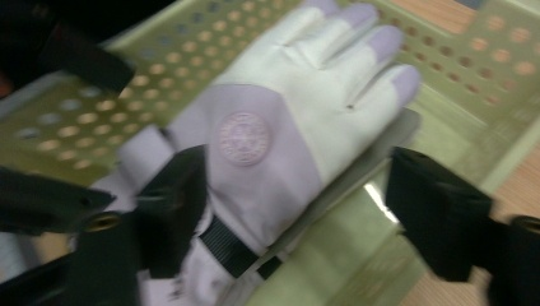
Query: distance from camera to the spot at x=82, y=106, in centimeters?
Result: 18.7
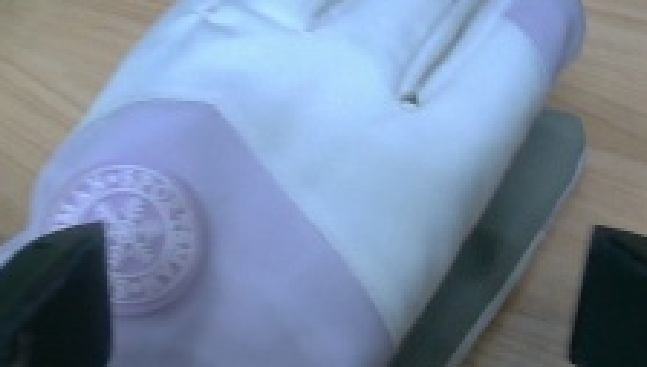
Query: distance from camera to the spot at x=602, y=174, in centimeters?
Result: 19.6
